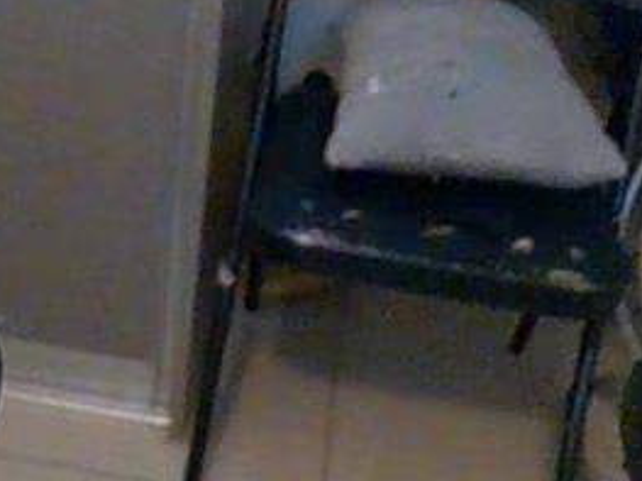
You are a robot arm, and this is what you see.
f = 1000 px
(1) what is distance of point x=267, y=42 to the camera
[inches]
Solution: 42.9 in
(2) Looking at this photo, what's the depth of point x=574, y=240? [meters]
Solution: 0.966 m
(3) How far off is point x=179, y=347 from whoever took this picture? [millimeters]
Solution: 1124 mm
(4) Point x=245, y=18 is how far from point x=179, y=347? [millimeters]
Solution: 371 mm
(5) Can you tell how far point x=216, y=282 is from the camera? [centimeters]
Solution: 111.4 cm
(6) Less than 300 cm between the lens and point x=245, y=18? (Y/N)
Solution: Y
